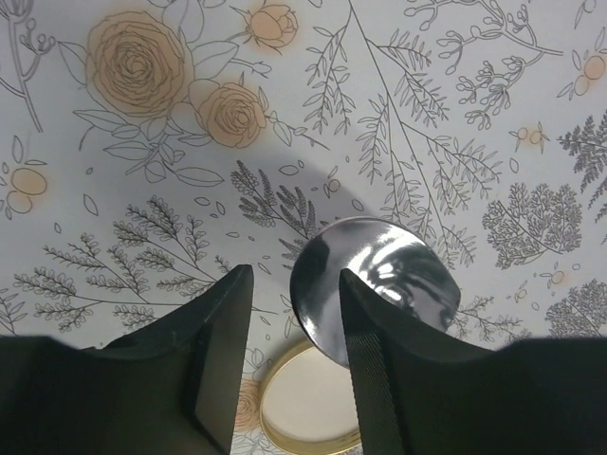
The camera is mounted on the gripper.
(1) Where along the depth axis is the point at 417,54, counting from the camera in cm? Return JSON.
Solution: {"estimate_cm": 16.7}
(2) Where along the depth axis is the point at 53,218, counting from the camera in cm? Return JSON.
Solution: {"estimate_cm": 15.8}
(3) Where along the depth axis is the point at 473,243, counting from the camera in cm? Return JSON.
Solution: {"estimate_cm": 20.9}
